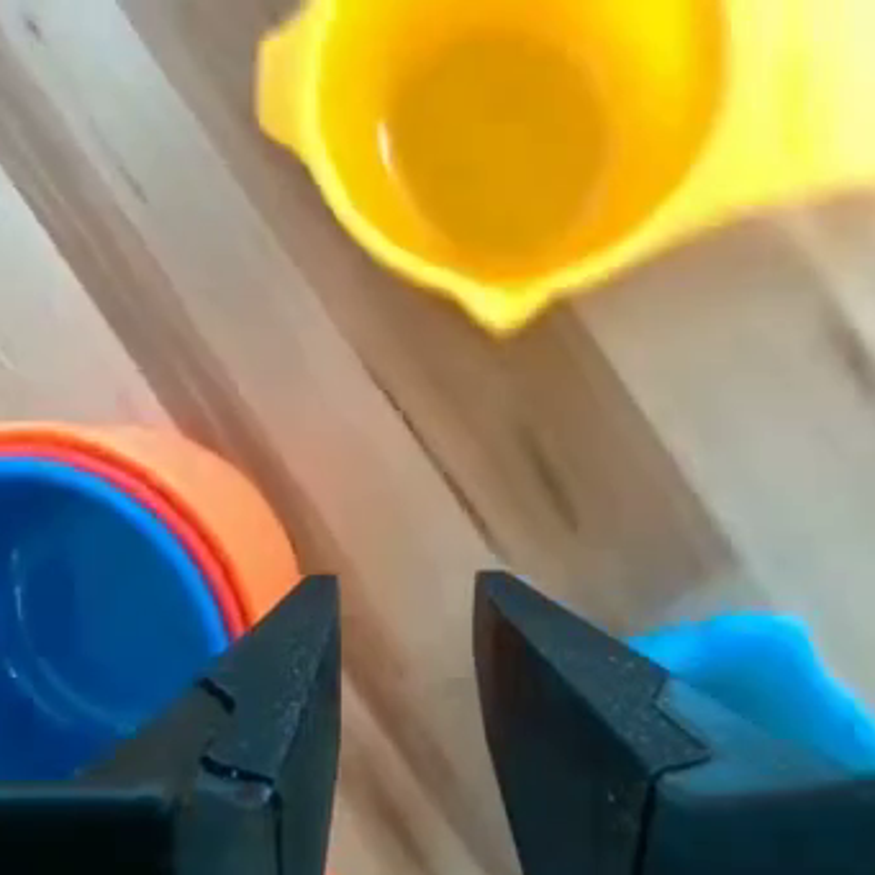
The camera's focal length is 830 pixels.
1. Relative to the blue cup at (26,617), is the yellow cup at (488,129) on the left or the right in the image?
right
2. moving the gripper 6.1 cm forward: do the fingertips end up past the yellow cup at (488,129)?
No
